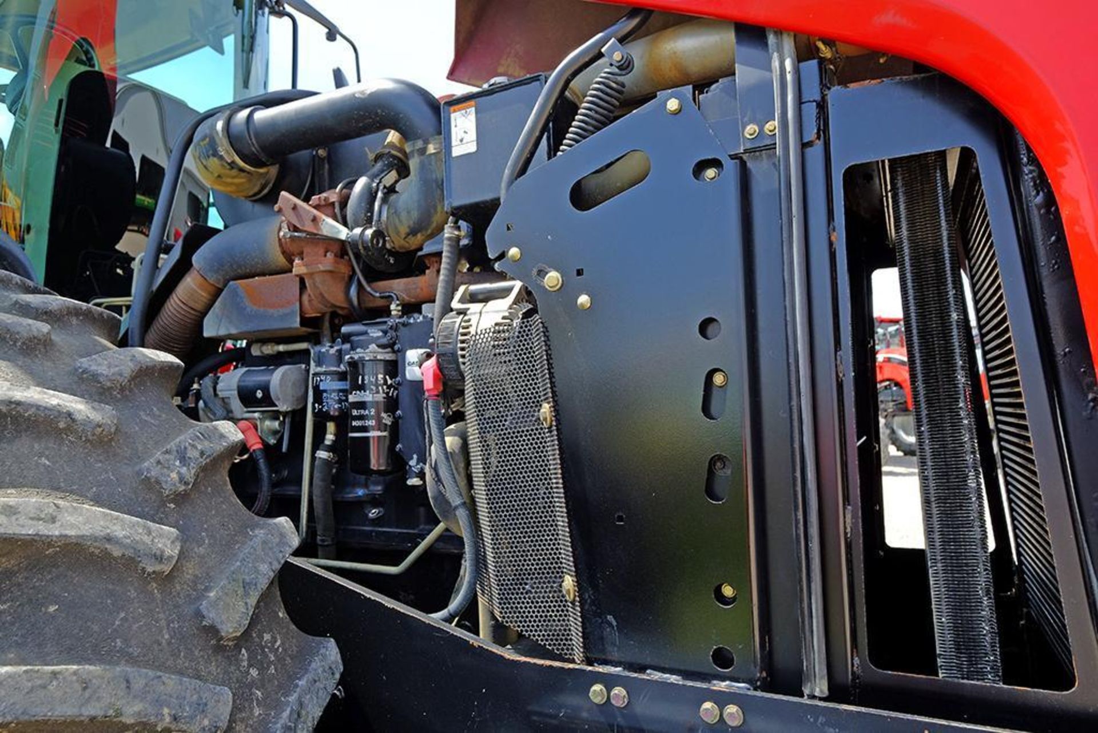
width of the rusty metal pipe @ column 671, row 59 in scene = 0.10 metres
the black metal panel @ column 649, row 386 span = 0.82 metres
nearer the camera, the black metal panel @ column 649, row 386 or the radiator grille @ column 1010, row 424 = The black metal panel
